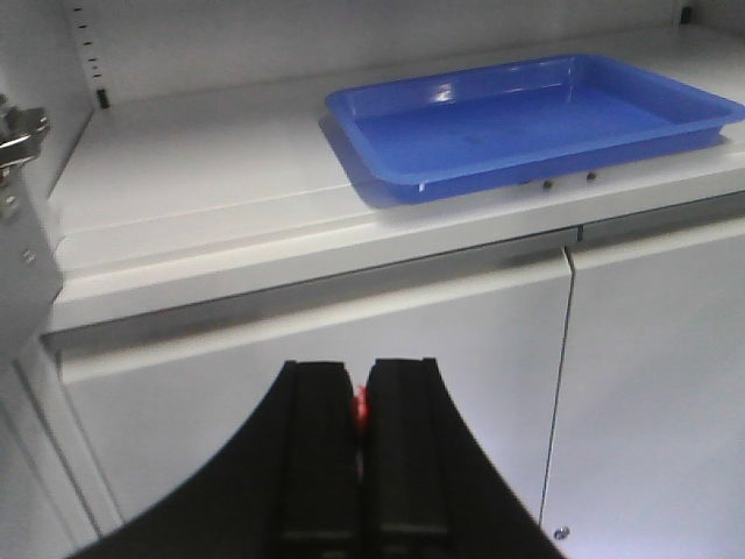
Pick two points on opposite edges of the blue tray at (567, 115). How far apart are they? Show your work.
Real size ≈ 33.4 cm
Edge pixels: (355, 150), (709, 93)
Apparent size = √((709 − 355)² + (150 − 93)²) = 359 px
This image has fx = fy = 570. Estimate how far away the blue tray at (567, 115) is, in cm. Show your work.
Depth = focal length × real size / apparent size = 570 × 33.4 / 359 = 53.0 cm
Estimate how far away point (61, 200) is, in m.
0.515
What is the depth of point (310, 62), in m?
0.794
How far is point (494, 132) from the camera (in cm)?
56.8
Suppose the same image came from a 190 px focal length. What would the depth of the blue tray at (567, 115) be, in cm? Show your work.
Depth = focal length × real size / apparent size = 190 × 33.4 / 359 = 17.7 cm
